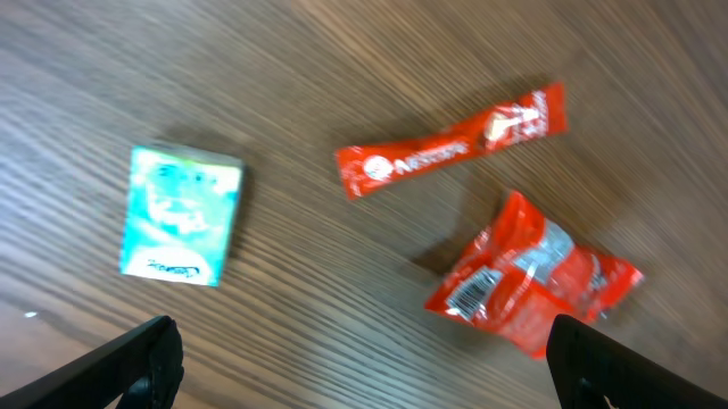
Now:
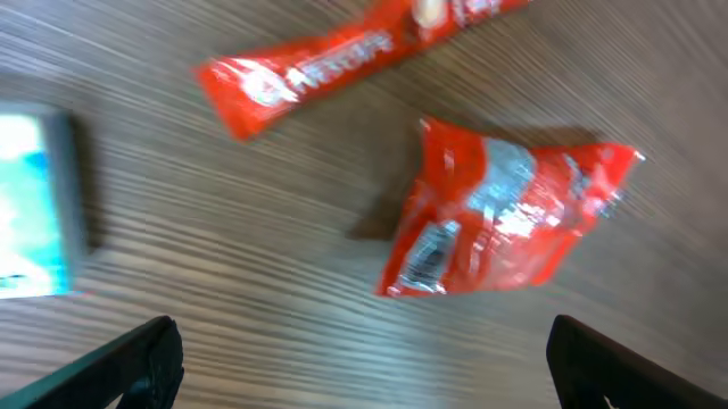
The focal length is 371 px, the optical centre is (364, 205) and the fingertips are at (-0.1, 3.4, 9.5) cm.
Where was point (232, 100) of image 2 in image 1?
[354, 173]
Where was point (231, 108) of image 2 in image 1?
[352, 178]
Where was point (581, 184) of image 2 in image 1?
[597, 282]
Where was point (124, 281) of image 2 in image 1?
[240, 284]
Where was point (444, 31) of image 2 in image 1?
[503, 144]
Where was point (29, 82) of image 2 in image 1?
[228, 142]
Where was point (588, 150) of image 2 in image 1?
[609, 259]
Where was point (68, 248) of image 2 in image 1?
[224, 255]
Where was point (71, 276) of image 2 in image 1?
[219, 274]
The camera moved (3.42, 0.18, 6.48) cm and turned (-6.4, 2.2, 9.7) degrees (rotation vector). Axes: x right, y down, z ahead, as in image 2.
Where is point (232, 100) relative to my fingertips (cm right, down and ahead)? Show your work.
Match in image 1: (354, 173)
Lens distortion: small
With the camera's turn undone = (354, 173) rotated by (6.4, -2.2, -9.7) degrees = (331, 134)
Disparity in x = 331 - 232 = 99 px
Pixels from centre = 331 - 364 = -33 px
Depth = (focal length · move right - pixels from centre · move ahead) / disparity = (371 · 3.42 - (-33) · 6.48) / 99 = (1268.82 - (-213.84)) / 99 = 1482.66 / 99 = 15.0 cm
Right of the camera = (x - centre x) · depth / focal length = (232 - 364) · 15.0 / 371 = -5.3 cm
Down from the camera = (y - centre y) · depth / focal length = (100 - 205) · 15.0 / 371 = -4.2 cm
Offset = (right, down, depth) - fingertips = (-5.3, -4.2, 15.0) - (-0.1, 3.4, 9.5) = (-5.2, -7.6, 5.5) cm
Between the fingers? no
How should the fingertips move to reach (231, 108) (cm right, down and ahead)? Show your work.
Match in image 1: (352, 178)
Lens distortion: small
With the camera's turn undone = (352, 178) rotated by (6.4, -2.2, -9.7) degrees = (330, 140)
Disparity in x = 330 - 231 = 99 px
Pixels from centre = 330 - 364 = -34 px
Depth = (focal length · move right - pixels from centre · move ahead) / disparity = (371 · 3.42 - (-34) · 6.48) / 99 = (1268.82 - (-220.32)) / 99 = 1489.14 / 99 = 15.0 cm
Right of the camera = (x - centre x) · depth / focal length = (231 - 364) · 15.0 / 371 = -5.4 cm
Down from the camera = (y - centre y) · depth / focal length = (108 - 205) · 15.0 / 371 = -3.9 cm
Offset = (right, down, depth) - fingertips = (-5.4, -3.9, 15.0) - (-0.1, 3.4, 9.5) = (-5.3, -7.3, 5.5) cm
Between the fingers? no
